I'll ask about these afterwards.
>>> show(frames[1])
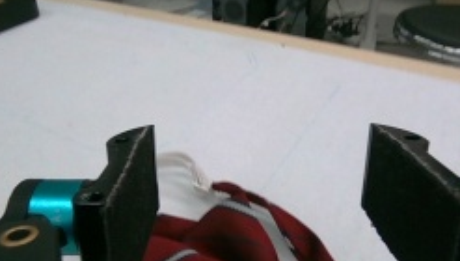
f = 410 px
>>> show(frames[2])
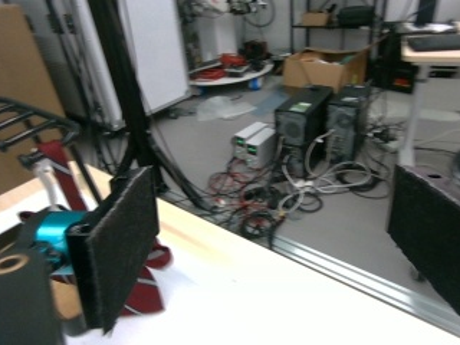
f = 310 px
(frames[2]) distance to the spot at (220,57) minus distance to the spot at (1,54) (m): 1.397
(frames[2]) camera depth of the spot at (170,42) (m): 2.285
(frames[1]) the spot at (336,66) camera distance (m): 0.348
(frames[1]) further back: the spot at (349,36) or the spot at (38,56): spot at (349,36)
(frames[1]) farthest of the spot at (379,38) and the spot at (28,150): spot at (379,38)
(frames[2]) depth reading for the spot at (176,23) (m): 2.270
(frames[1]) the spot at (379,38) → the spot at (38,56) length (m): 1.920
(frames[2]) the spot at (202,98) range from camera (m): 2.795
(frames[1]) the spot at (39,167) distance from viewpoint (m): 0.246
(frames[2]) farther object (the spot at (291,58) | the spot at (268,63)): spot at (268,63)
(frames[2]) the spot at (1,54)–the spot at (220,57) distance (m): 1.799
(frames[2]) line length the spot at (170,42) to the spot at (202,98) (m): 0.615
